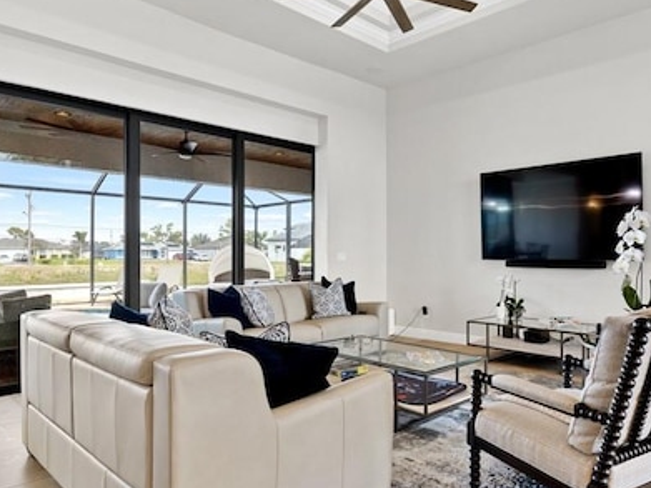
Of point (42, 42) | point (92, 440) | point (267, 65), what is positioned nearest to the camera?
point (92, 440)

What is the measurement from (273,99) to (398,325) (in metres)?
3.34

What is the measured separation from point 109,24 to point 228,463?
4.42 meters

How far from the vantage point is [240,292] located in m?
5.04

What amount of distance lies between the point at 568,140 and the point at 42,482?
523 centimetres

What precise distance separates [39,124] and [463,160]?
444cm

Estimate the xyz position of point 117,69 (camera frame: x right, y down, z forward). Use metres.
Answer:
(-1.90, -1.63, 5.09)

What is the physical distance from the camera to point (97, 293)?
5.18 meters

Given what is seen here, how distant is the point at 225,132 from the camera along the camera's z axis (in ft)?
19.8

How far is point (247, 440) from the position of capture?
5.54ft

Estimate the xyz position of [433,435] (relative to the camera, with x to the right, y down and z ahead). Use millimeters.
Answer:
(700, 1229, 3110)

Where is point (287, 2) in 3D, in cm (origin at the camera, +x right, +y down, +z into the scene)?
(-33, -227, 493)

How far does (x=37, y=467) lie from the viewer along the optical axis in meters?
2.95

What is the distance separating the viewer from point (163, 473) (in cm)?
156

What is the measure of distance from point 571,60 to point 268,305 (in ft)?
13.3

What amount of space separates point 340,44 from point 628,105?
10.3 ft

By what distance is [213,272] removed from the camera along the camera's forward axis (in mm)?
6020

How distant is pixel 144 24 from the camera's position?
5.04 metres

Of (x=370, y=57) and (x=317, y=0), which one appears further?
(x=370, y=57)

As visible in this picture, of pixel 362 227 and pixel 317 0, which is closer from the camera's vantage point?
pixel 317 0

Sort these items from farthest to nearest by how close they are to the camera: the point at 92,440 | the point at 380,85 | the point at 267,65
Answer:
the point at 380,85 → the point at 267,65 → the point at 92,440

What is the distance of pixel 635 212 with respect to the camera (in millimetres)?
3876

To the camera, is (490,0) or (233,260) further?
(233,260)
